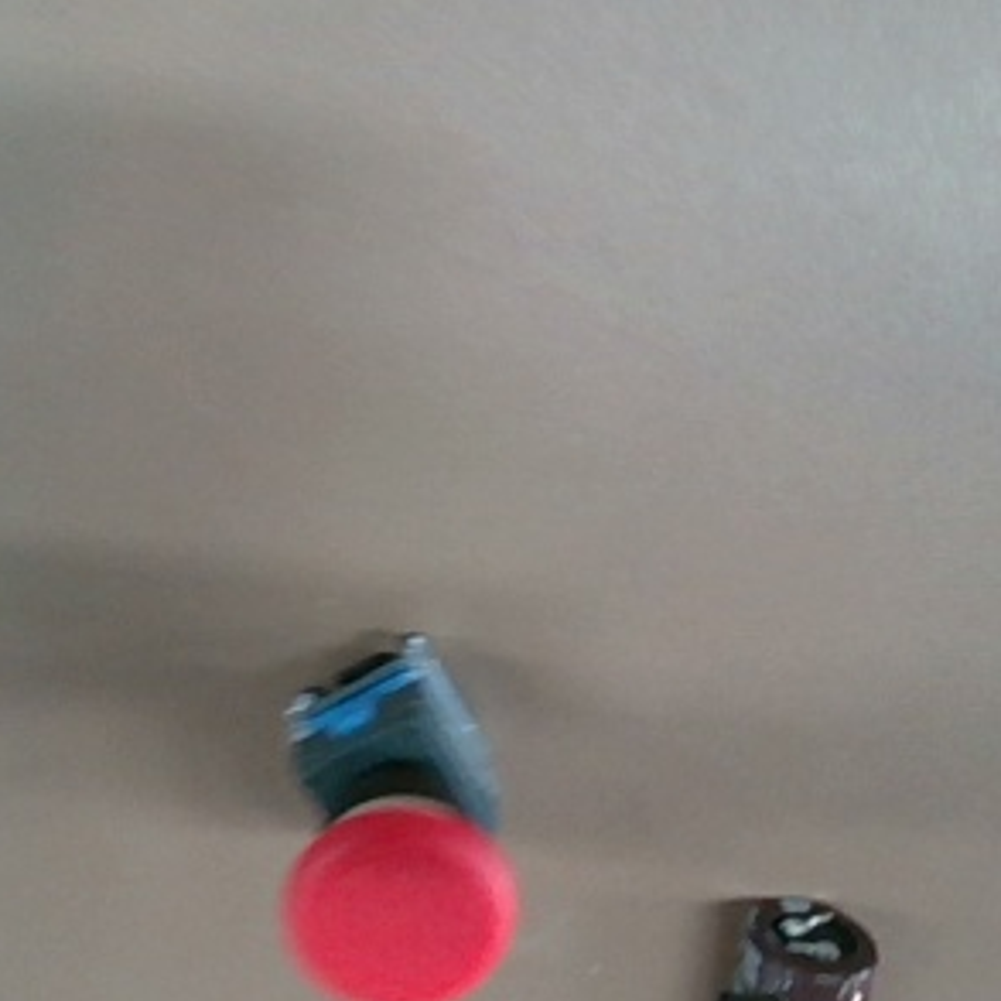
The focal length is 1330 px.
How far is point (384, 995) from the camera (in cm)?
22.3
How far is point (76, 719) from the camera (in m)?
0.286
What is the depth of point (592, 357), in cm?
26.6
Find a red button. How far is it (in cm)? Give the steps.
Location: (401, 900)
Edges: (285, 910), (517, 910)
Size in pixels = 517 - 285 = 232 px
Actual size ≈ 3.8 cm
Distance from the camera = focal length × actual size / size in pixels = 1330 × 3.8 / 232 = 21.8 cm
